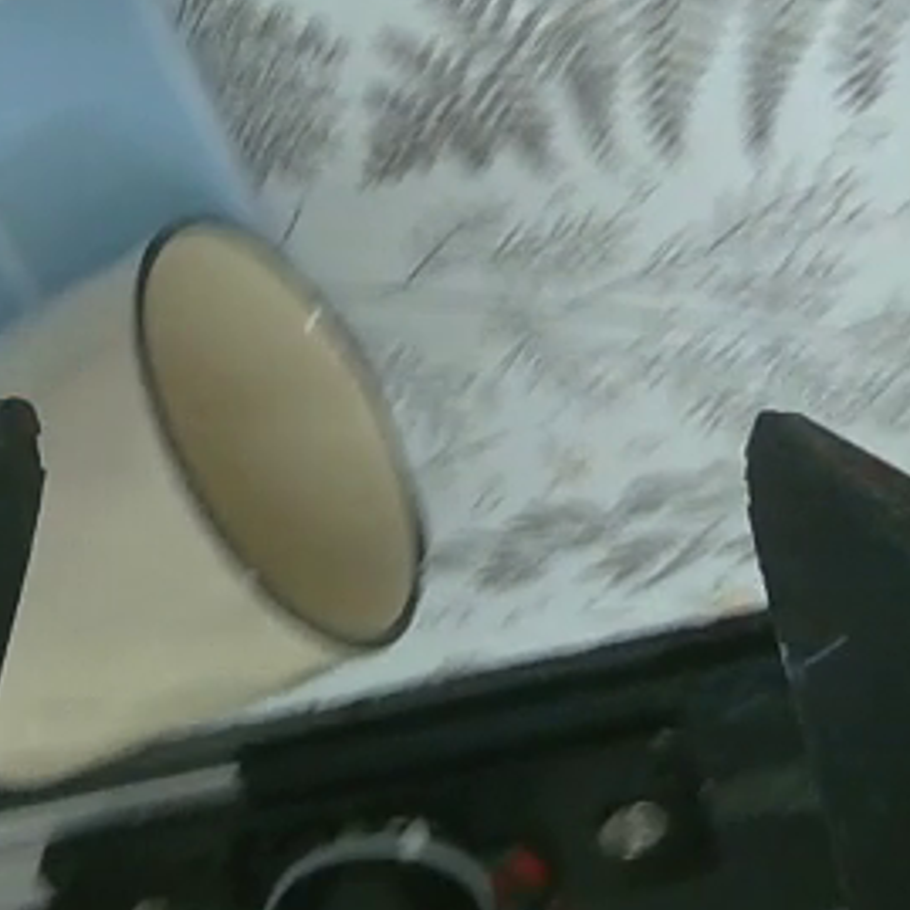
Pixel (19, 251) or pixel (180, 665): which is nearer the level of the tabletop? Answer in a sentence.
It's pixel (19, 251).

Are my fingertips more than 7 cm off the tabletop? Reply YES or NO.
YES

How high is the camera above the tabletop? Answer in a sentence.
It's 24 cm up.

